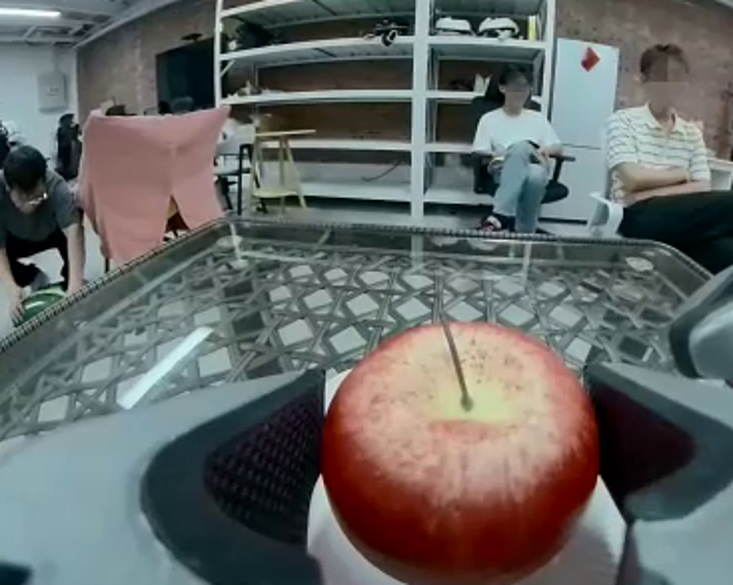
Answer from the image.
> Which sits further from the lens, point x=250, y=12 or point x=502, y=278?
Point x=250, y=12 is further away.
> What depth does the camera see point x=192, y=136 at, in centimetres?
112.7 cm from the camera.
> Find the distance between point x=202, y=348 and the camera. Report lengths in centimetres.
Maybe 22.8 cm.
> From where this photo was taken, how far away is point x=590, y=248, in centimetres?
The depth is 28.9 cm.
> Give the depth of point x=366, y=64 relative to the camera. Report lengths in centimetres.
Depth: 252.6 cm.
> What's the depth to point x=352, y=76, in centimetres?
It's 263.2 cm away.
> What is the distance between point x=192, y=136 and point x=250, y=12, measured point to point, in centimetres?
Roughly 223.1 cm.
